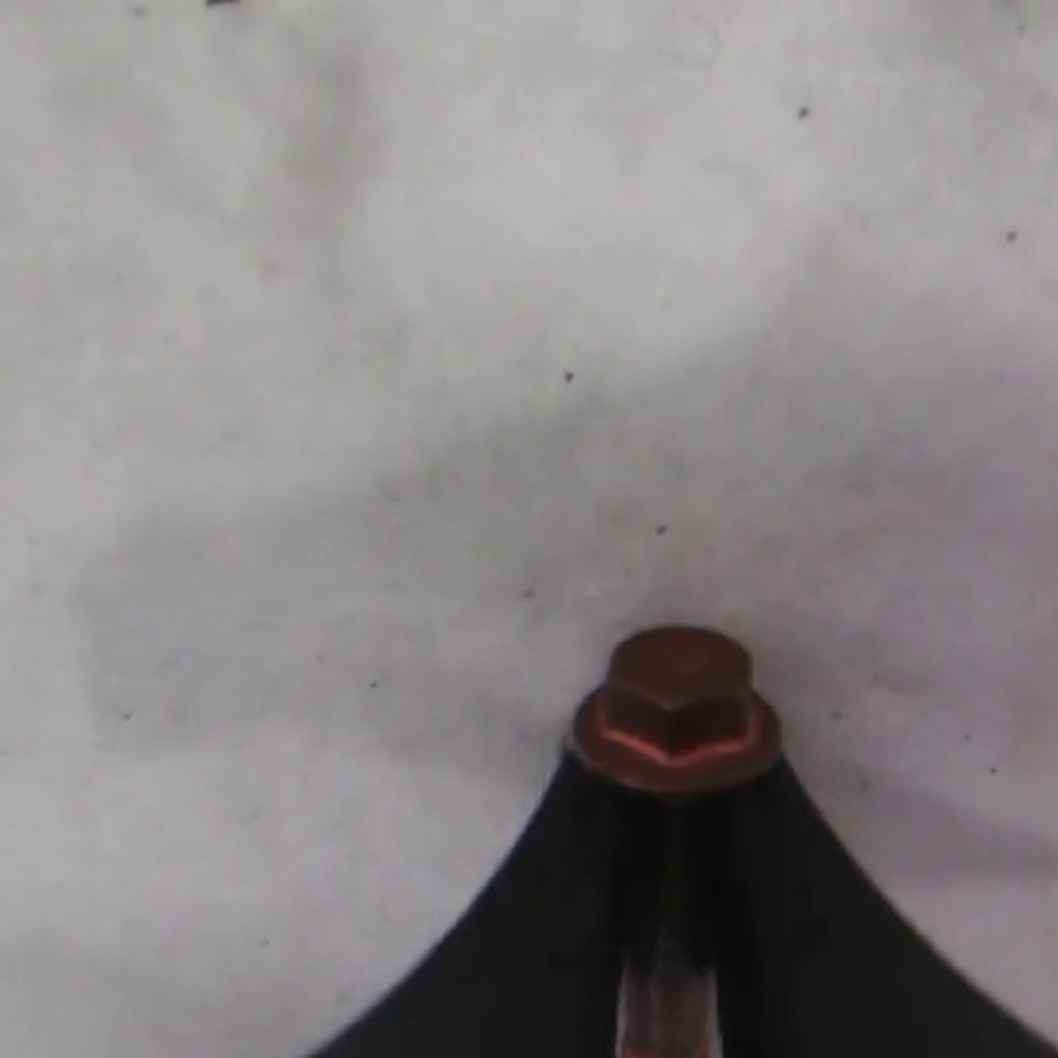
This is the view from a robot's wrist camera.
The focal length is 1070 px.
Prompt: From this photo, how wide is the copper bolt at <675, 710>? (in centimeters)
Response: 2.0 centimeters or so.

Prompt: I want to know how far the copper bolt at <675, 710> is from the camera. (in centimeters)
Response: The copper bolt at <675, 710> sits about 10.8 centimeters away.

